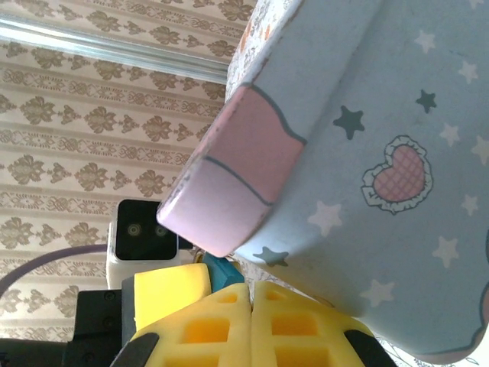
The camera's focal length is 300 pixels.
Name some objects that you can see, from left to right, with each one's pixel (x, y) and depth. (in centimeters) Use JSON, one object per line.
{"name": "white camera", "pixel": [137, 243], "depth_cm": 19.4}
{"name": "teal plastic block", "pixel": [222, 274], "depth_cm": 11.6}

